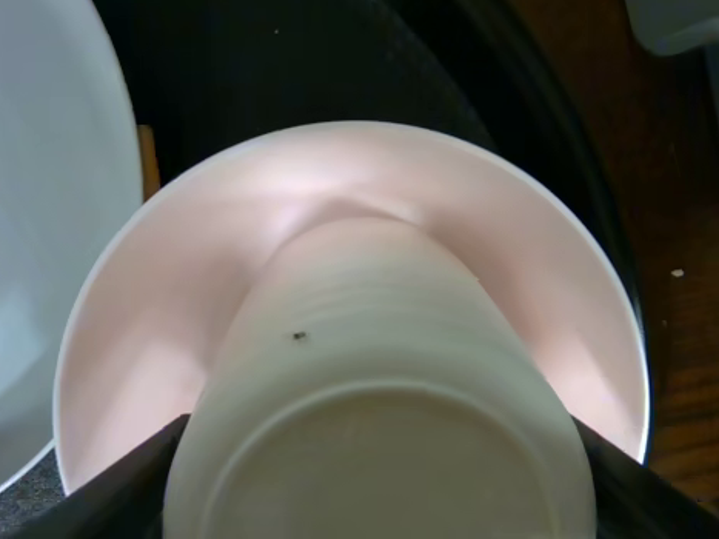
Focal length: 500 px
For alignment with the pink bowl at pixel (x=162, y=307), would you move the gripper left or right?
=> left
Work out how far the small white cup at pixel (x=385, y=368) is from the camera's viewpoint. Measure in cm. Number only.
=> 6.5
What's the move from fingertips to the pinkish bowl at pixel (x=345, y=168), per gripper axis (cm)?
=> 0.6 to the left, then 4.3 up, then 3.5 forward
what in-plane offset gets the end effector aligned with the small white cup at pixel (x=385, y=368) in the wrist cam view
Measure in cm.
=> 0.2 to the right, then 3.1 up
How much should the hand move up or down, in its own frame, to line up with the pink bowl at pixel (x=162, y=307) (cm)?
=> 1.3 up
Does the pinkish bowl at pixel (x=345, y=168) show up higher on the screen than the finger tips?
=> yes
